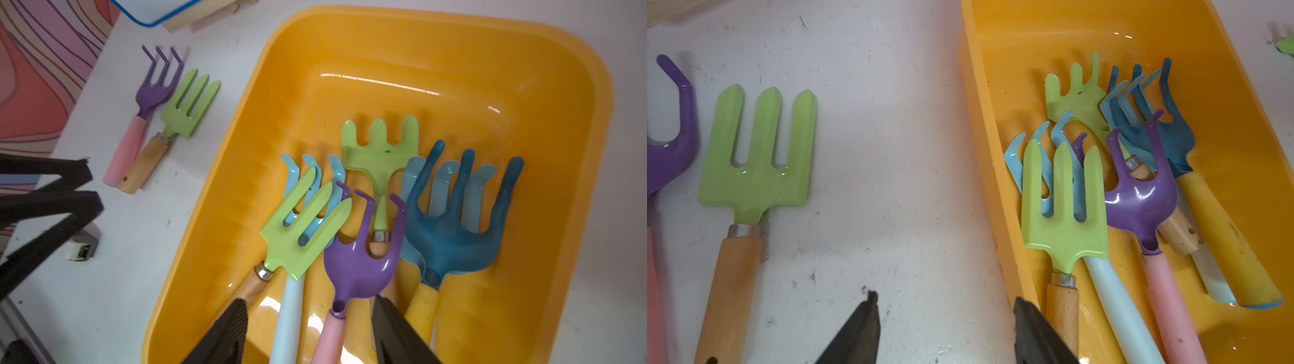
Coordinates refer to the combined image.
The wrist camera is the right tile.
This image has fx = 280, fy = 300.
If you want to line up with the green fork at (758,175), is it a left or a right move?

left

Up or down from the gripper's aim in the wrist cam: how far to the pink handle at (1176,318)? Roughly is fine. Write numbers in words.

eleven centimetres down

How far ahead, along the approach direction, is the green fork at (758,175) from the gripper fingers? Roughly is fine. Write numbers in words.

eleven centimetres

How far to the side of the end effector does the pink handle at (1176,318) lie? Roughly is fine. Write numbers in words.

eighteen centimetres right

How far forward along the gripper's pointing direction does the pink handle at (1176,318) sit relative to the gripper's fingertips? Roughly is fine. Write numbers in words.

eight centimetres

